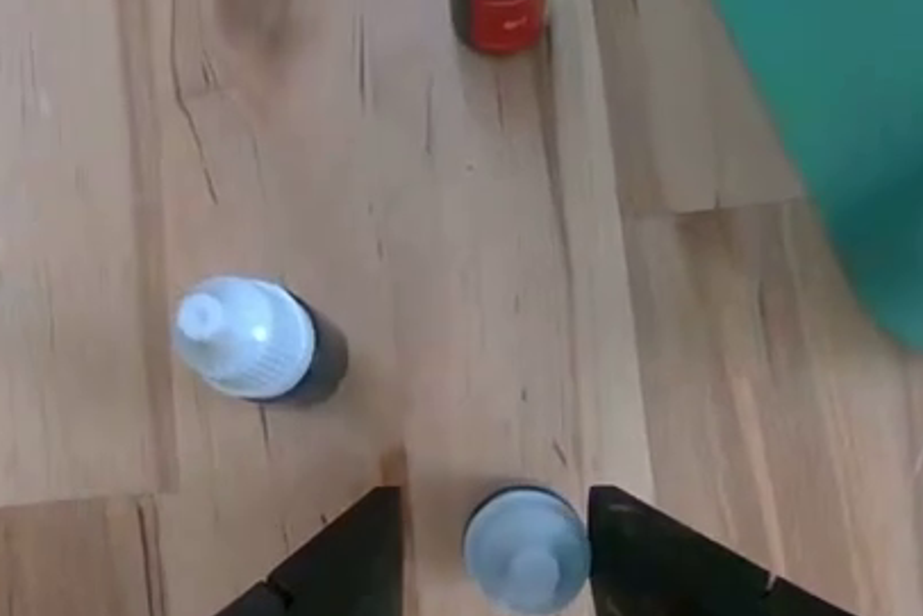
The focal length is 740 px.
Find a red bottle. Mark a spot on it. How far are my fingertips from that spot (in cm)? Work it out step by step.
Where the fingertips would meet: pixel (505, 516), depth ≈ 10.9 cm
Red bottle: pixel (499, 23), depth ≈ 13.2 cm
Ahead = object depth - fingertip depth = 13.2 - 10.9 = 2.3 cm
Right of the fingertips ≈ 0.1 cm
Down from the fingertips ≈ -8.4 cm
Distance = sqrt(ahead^2 + right^2 + down^2) = sqrt(2.3^2 + 0.1^2 + (-8.4)^2) = 8.7 cm
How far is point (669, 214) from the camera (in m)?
0.138
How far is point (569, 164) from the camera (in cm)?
14.1
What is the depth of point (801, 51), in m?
0.124
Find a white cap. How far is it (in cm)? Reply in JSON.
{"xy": [242, 321], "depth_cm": 9.9}
